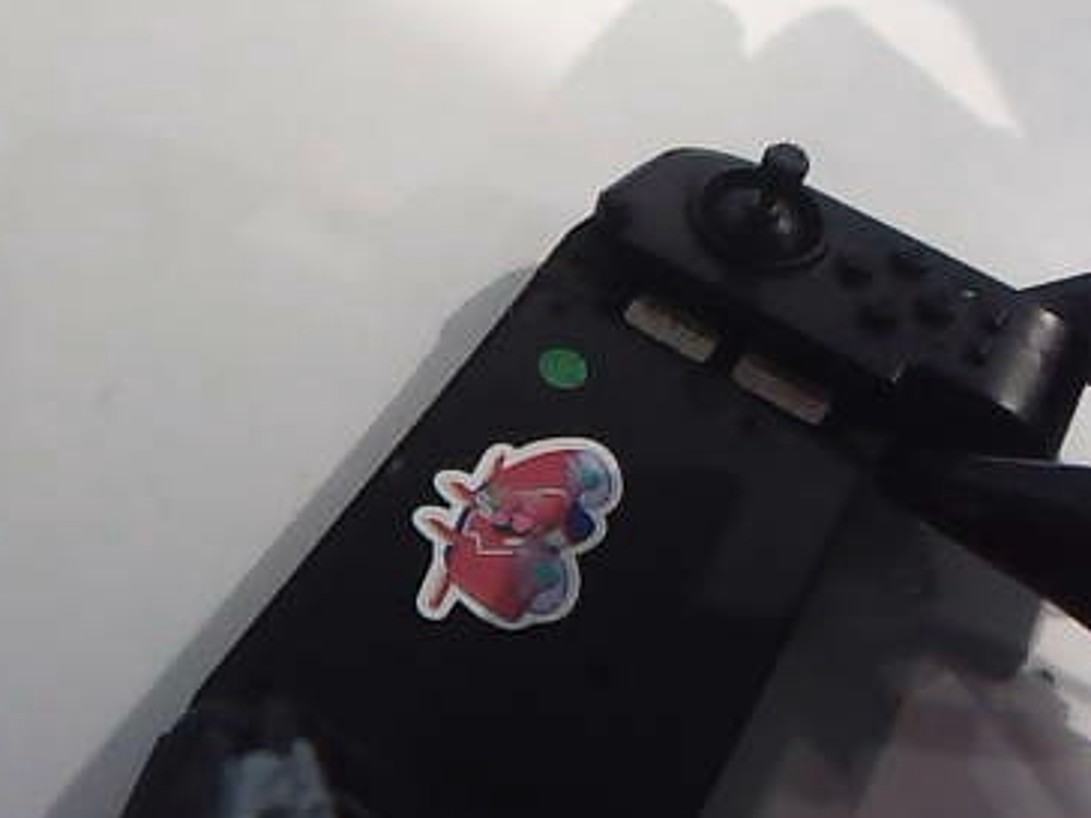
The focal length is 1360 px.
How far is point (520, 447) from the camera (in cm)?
27.0
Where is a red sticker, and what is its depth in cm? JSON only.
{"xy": [514, 522], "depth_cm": 26.0}
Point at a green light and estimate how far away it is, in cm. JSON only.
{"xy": [561, 367], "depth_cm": 28.3}
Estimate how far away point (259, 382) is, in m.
0.299
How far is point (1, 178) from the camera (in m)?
0.320
